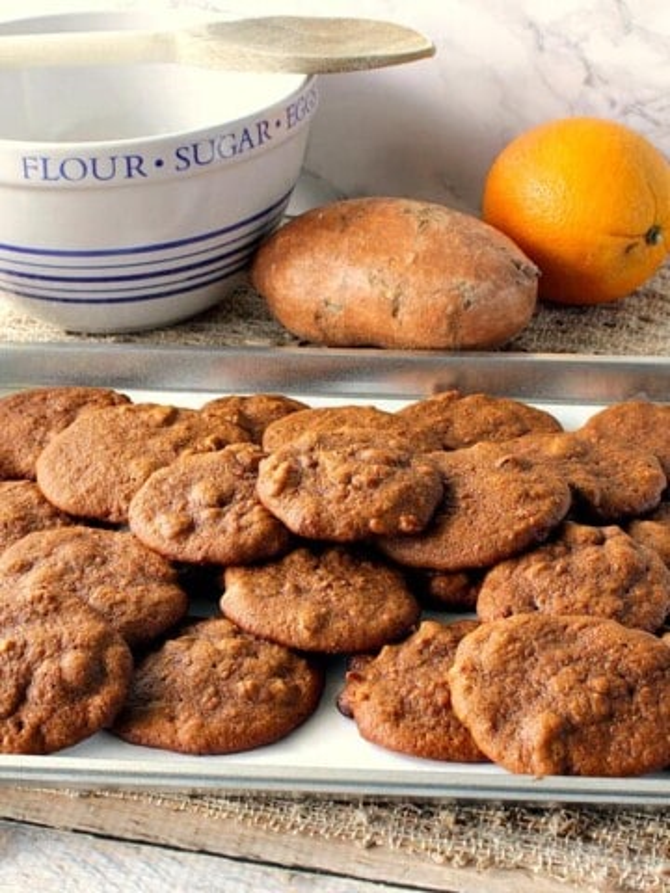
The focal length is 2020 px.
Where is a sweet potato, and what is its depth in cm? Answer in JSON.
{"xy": [397, 276], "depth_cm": 84.4}
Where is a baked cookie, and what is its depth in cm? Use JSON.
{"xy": [123, 454], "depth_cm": 75.4}
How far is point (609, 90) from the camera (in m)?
0.95
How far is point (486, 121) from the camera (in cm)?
97.0
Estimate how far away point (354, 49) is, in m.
0.88
